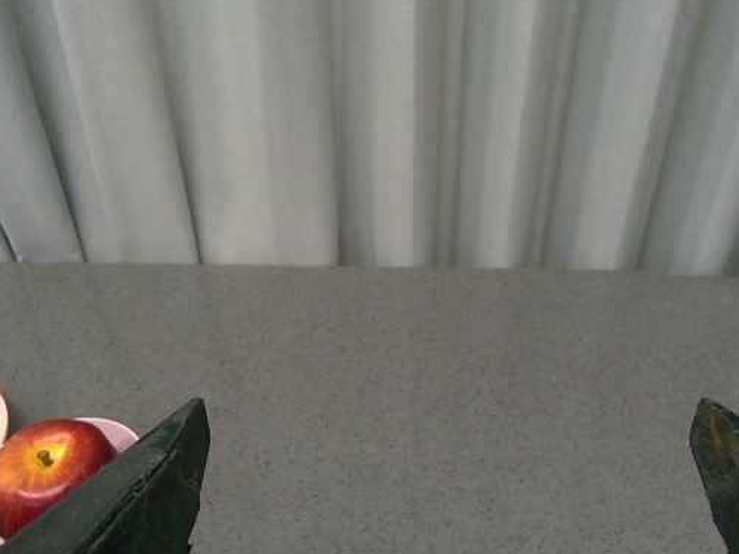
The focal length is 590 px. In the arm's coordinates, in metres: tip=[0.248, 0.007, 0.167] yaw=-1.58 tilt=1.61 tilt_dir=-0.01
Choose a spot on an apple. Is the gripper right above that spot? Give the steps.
Apple: at (49, 458)
Spot straight below the gripper: below the picture
Offset right in the picture ≈ -0.216 m
Offset up in the picture ≈ 0.182 m
Picture right, in the arm's axes = (cos(yaw), sin(yaw)) = (cos(-1.58), sin(-1.58)) = (-0.009, -1.000)
Picture up, in the arm's axes = (-sin(yaw), cos(yaw)) = (1.000, -0.009)
Move = offset right × picture right + offset up × picture up = -0.216 × (-0.009, -1.000) + 0.182 × (1.000, -0.009) = (0.184, 0.214) m
Target = tip + move = (0.248, 0.007) + (0.184, 0.214) = (0.432, 0.221) m
Length of the move = √(0.184² + 0.214²) = 0.282 m
Lined up (within 0.02 m)? 0.282 ≥ 0.02, so no
